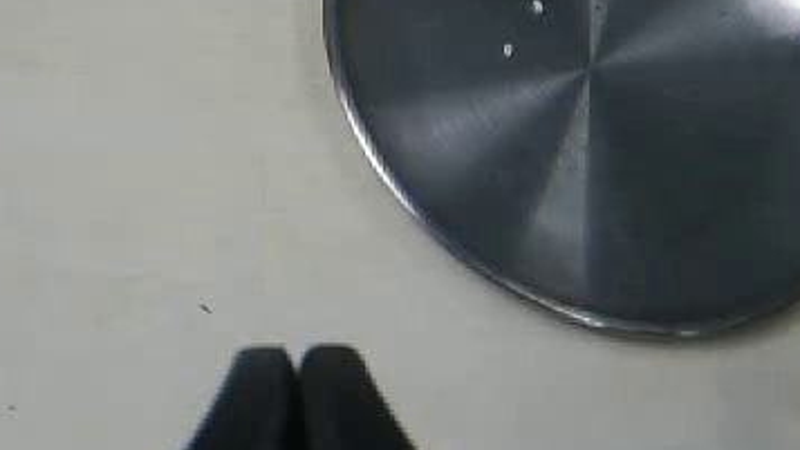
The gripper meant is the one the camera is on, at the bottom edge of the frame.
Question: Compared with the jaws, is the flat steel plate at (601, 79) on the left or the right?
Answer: right

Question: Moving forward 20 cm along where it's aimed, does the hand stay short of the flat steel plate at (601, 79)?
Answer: yep

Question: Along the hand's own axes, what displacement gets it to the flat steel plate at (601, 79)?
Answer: right 10.9 cm, down 4.4 cm, forward 26.7 cm

